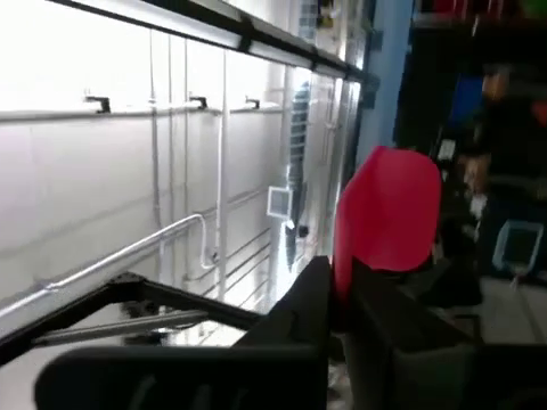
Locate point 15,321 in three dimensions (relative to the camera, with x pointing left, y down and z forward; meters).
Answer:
(1.376, 0.624, 2.019)

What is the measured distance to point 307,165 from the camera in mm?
4418

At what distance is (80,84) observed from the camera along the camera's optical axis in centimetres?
206.3

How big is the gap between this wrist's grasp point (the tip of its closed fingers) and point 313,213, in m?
4.931

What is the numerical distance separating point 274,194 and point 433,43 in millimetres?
2420

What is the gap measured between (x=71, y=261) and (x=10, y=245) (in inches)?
15.45

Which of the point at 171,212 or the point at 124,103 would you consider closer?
the point at 124,103

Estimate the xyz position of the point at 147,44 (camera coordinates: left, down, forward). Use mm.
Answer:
(808, -1030, 2413)

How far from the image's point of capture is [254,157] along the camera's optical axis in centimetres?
394.4

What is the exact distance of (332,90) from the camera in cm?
455.0

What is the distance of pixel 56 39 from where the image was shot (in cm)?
189.2

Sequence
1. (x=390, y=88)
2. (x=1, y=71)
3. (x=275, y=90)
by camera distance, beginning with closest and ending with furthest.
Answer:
1. (x=1, y=71)
2. (x=275, y=90)
3. (x=390, y=88)

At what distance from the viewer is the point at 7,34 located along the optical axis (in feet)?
5.588

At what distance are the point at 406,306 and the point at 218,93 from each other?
3295mm

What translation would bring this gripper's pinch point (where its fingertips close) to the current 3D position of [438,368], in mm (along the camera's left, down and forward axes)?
(-3, 0, -67)

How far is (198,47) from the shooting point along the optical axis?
2842 mm

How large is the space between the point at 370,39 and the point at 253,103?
6.455 ft

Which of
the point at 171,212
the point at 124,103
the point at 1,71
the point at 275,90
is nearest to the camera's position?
the point at 1,71

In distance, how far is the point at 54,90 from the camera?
1.944 meters

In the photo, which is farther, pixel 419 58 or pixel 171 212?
pixel 419 58

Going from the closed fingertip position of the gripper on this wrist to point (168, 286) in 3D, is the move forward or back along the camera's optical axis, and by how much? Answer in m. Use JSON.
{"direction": "forward", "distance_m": 0.685}

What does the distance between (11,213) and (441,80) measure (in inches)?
158.95

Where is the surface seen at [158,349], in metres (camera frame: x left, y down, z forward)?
(0.011, 0.014, 0.036)

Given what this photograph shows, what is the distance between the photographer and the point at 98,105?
2.162 metres

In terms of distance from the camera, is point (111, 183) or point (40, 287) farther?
point (111, 183)

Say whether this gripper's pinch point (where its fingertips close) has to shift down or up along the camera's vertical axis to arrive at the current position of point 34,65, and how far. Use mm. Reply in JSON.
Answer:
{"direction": "up", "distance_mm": 695}

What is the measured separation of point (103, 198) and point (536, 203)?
2752mm
